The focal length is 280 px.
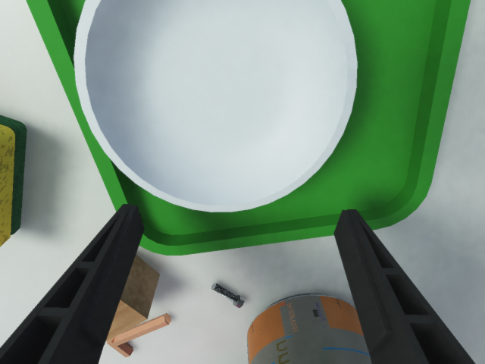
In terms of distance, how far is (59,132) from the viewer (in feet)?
0.378

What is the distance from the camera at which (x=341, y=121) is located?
94 millimetres

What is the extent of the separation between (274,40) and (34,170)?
113 millimetres

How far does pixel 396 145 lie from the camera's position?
121 millimetres

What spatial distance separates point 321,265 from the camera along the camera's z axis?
15.7 centimetres

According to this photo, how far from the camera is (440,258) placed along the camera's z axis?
159mm

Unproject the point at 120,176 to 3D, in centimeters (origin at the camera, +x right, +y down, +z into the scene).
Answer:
(-5.1, -0.2, 11.7)

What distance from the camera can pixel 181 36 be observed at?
0.309ft

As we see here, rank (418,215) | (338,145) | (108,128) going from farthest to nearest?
1. (418,215)
2. (338,145)
3. (108,128)

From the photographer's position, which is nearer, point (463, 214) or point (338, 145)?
point (338, 145)

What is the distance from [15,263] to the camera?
5.80 inches

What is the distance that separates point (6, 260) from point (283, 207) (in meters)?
0.145

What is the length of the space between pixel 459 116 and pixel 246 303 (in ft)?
0.472

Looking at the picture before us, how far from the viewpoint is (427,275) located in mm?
165

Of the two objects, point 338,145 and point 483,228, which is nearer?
point 338,145

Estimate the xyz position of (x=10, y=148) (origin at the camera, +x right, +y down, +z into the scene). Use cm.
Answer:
(-8.8, -1.3, 10.7)

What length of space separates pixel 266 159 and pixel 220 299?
98 mm

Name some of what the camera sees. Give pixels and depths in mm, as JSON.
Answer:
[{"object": "hex key", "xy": [137, 332], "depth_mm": 170}, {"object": "bowl", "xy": [216, 94], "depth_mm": 104}, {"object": "bolt", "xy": [235, 298], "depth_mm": 161}]
